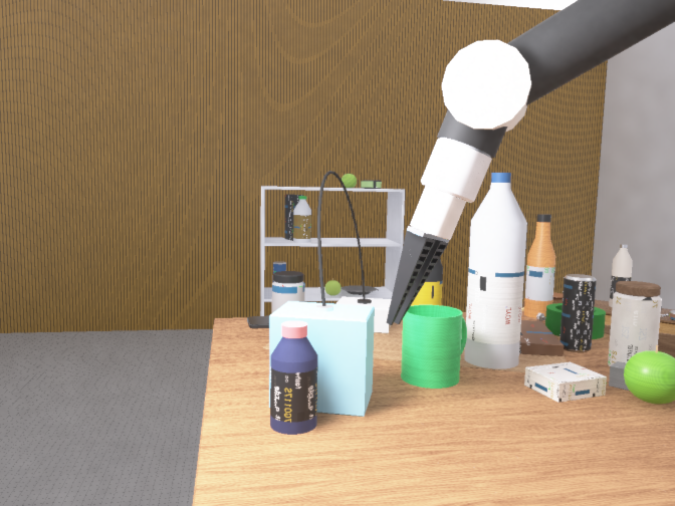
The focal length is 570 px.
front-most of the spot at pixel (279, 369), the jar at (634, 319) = the spot at pixel (279, 369)
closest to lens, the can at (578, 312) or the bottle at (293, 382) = the bottle
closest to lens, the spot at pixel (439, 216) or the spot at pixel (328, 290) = the spot at pixel (439, 216)
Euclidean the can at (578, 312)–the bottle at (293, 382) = 58.4 centimetres
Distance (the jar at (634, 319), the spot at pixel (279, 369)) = 56.7 centimetres
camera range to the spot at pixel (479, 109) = 63.6 centimetres
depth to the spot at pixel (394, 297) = 70.3 centimetres
